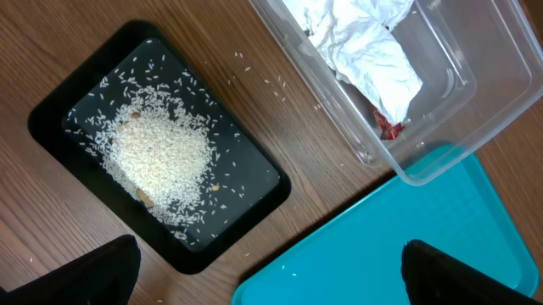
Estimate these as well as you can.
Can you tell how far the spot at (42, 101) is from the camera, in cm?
About 30.4 centimetres.
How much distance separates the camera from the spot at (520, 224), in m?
About 0.429 metres from the camera.
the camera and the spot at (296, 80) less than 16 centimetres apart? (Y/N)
N.
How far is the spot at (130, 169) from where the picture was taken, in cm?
The spot at (130, 169) sits about 35.5 centimetres away.
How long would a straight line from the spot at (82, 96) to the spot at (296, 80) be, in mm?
roughly 266 millimetres
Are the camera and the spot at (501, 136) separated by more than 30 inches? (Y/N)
N.
